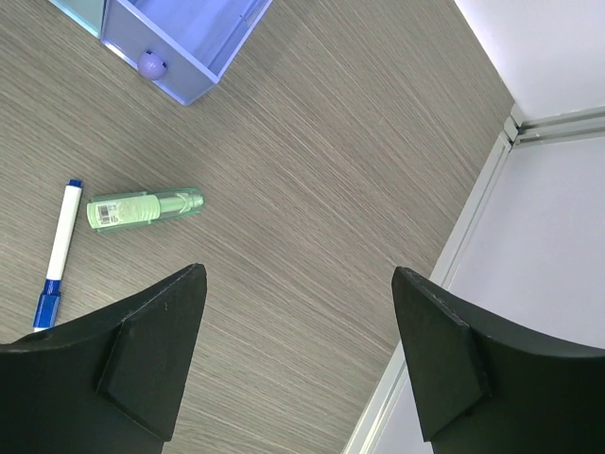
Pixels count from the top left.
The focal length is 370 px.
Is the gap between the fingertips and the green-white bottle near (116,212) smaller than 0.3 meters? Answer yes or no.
yes
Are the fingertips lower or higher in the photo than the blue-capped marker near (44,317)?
In the photo, the fingertips appear higher than the blue-capped marker near (44,317).
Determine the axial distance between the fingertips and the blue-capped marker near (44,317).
Something like 30 millimeters.
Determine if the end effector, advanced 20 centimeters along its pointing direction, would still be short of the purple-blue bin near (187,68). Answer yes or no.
no
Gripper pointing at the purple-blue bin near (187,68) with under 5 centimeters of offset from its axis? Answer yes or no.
no
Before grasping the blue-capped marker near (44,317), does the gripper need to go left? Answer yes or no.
yes
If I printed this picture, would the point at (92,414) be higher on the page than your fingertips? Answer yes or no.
No.
